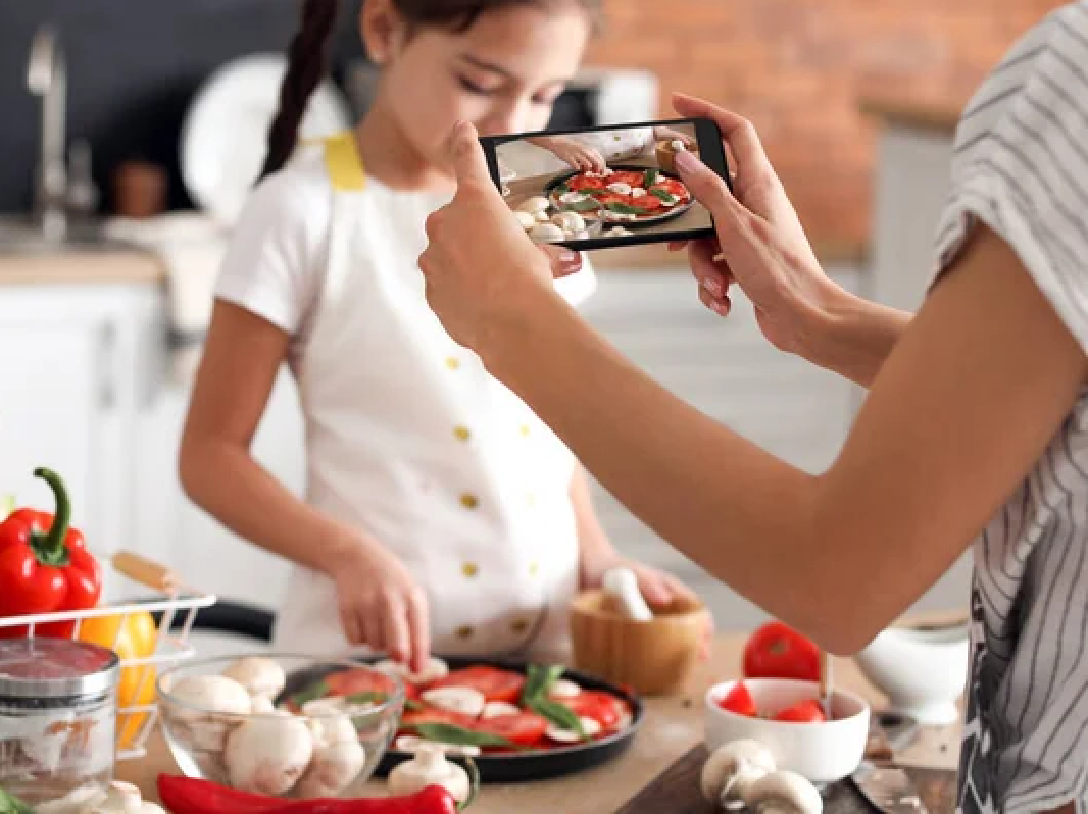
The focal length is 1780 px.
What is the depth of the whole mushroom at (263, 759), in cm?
120.4
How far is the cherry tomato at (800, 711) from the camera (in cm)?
134.6
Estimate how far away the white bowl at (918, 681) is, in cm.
152.3
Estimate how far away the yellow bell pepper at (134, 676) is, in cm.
137.7
